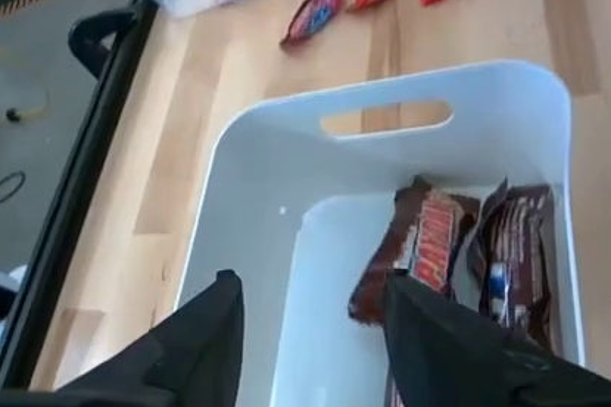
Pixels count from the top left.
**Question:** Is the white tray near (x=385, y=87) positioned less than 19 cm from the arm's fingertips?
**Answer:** yes

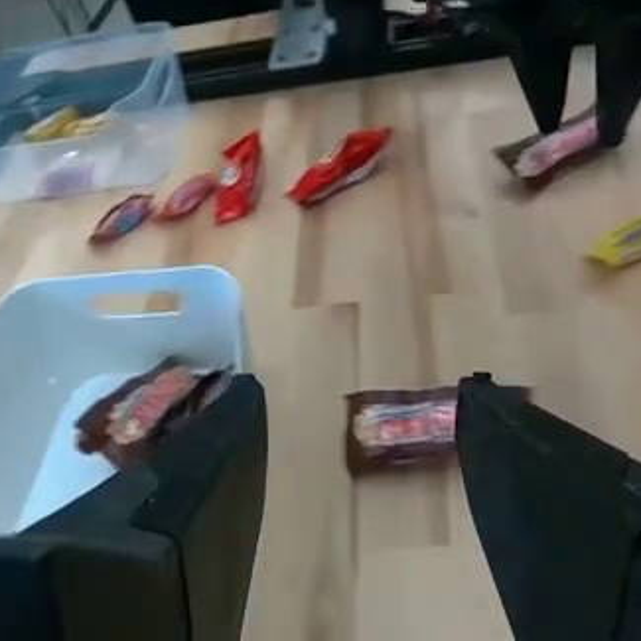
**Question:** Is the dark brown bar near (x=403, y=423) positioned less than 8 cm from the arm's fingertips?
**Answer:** no

